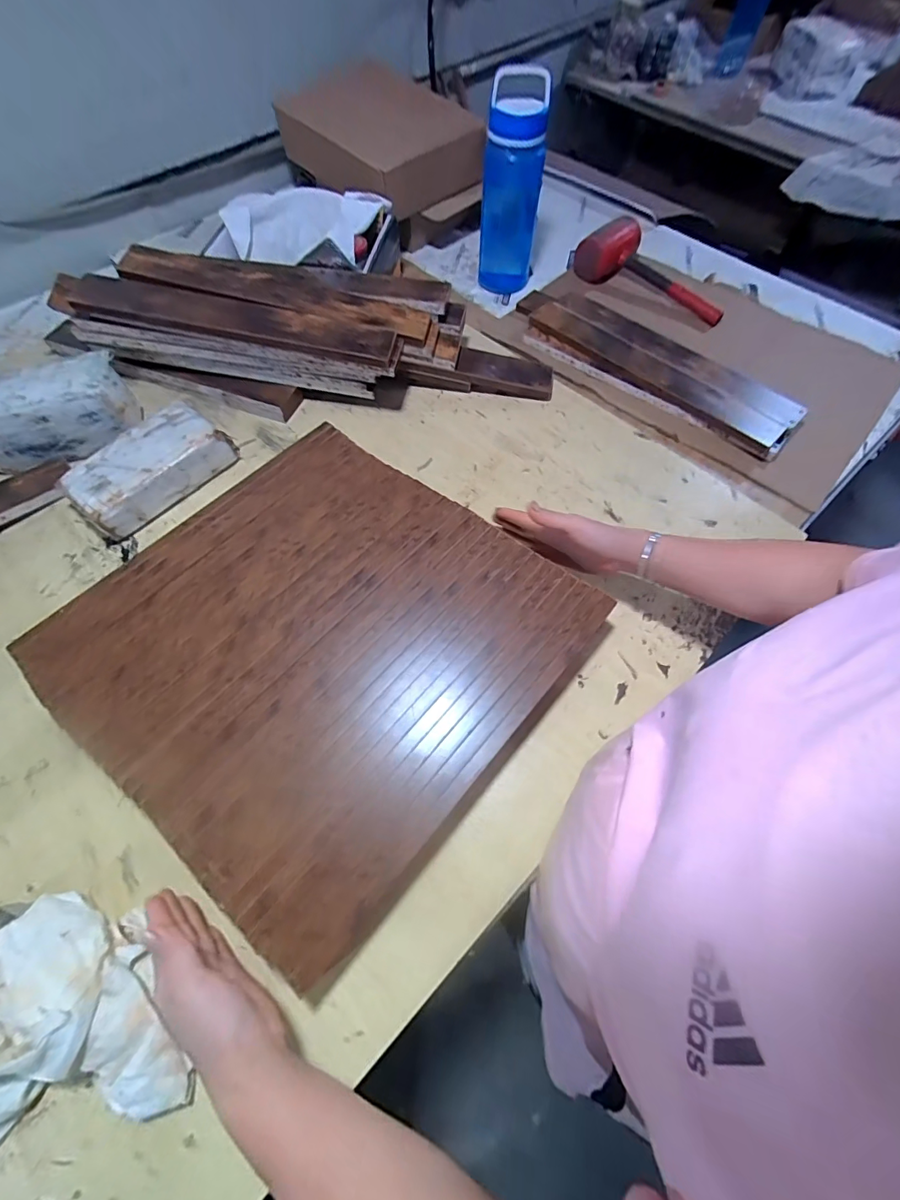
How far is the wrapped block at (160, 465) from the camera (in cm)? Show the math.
Opposite edges: (80, 514), (213, 423)
Real span ≈ 23.2 cm
Apparent span = sqrt((213 - 80)^2 + (514 - 423)^2) = 161 px
Focal length ≈ 440 px
Depth = focal length * real span / apparent span = 440 * 23.2 / 161 = 63.4 cm
